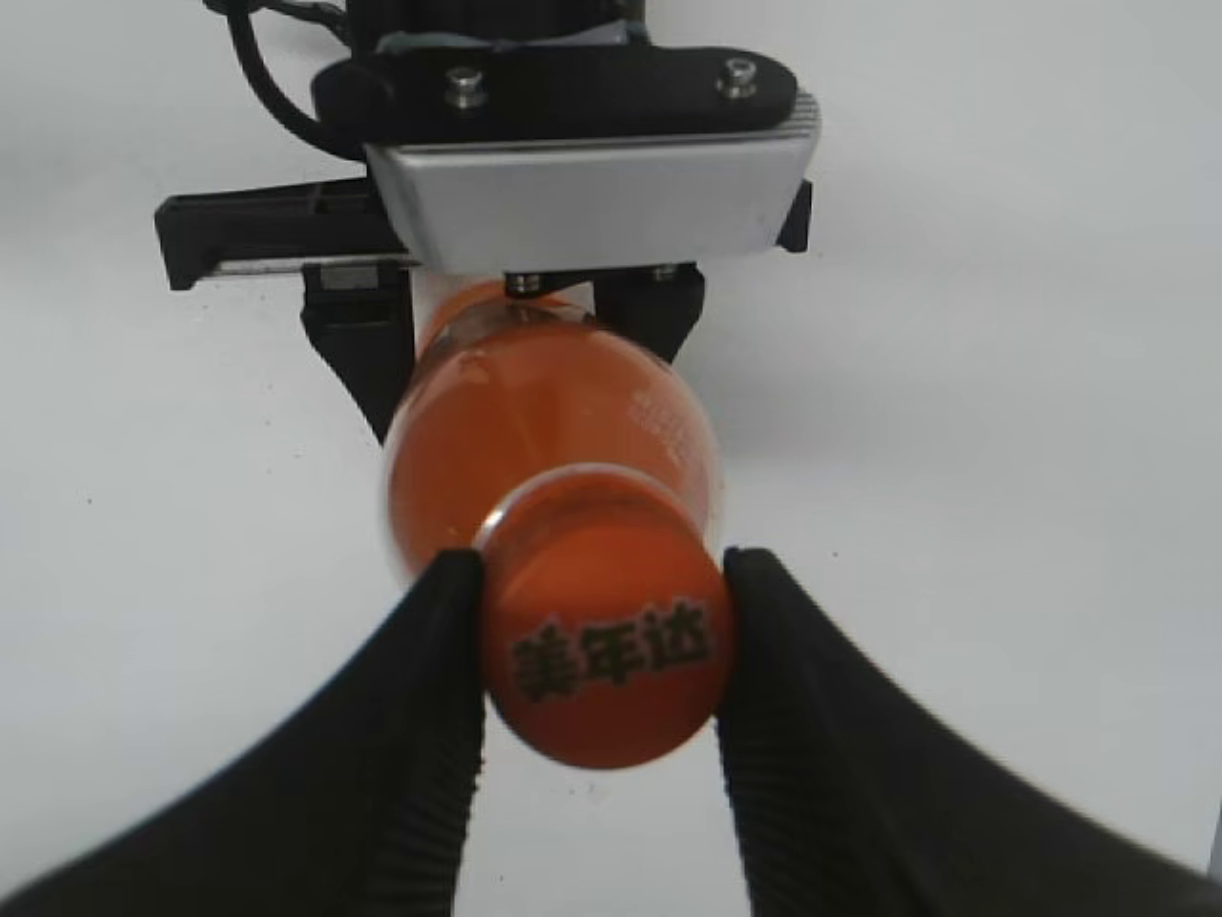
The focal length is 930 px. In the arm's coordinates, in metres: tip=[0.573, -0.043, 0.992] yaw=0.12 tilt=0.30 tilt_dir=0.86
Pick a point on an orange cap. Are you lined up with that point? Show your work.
Orange cap: pixel (608, 621)
Going straight down, the gripper lands at: (606, 619)
Error right in the picture ≈ -0.004 m
Error up in the picture ≈ 0.009 m
Picture right, in the arm's axes = (cos(yaw), sin(yaw)) = (cos(0.12), sin(0.12)) = (0.993, 0.120)
Picture up, in the arm's axes = (-sin(yaw), cos(yaw)) = (-0.120, 0.993)
Move = error right × picture right + error up × picture up = -0.004 × (0.993, 0.120) + 0.009 × (-0.120, 0.993) = (-0.005, 0.008) m
New position = tip + move = (0.573, -0.043) + (-0.005, 0.008) = (0.568, -0.035) m
Length of the move = √((-0.005)² + 0.008²) = 0.009 m
Lined up (within 0.02 m)? 0.009 < 0.02, so yes
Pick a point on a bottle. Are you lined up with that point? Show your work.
Bottle: pixel (554, 447)
Going straight down, the gripper lands at: (606, 619)
Error right in the picture ≈ -0.004 m
Error up in the picture ≈ 0.019 m
Picture right, in the arm's axes = (cos(yaw), sin(yaw)) = (cos(0.12), sin(0.12)) = (0.993, 0.120)
Picture up, in the arm's axes = (-sin(yaw), cos(yaw)) = (-0.120, 0.993)
Move = error right × picture right + error up × picture up = -0.004 × (0.993, 0.120) + 0.019 × (-0.120, 0.993) = (-0.006, 0.018) m
New position = tip + move = (0.573, -0.043) + (-0.006, 0.018) = (0.567, -0.025) m
Length of the move = √((-0.006)² + 0.018²) = 0.019 m
Lined up (within 0.02 m)? 0.019 < 0.02, so yes
